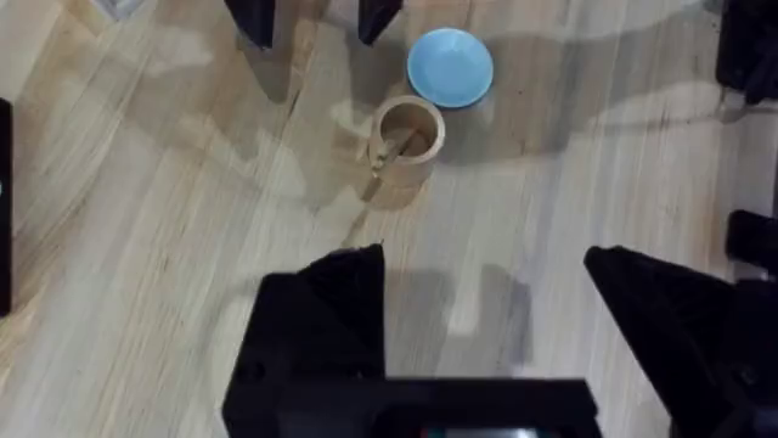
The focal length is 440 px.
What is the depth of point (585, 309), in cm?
37.6
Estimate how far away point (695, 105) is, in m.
0.426
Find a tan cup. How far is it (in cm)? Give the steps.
Position in the image: (409, 127)
Endpoints: (397, 185), (415, 96)
Size in the image = √((415 − 397)² + (185 − 96)²) = 91 px
Real size ≈ 7.3 cm
Depth = focal length × real size ÷ size in the image = 440 × 7.3 ÷ 91 = 35.3 cm
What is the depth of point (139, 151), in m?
0.380
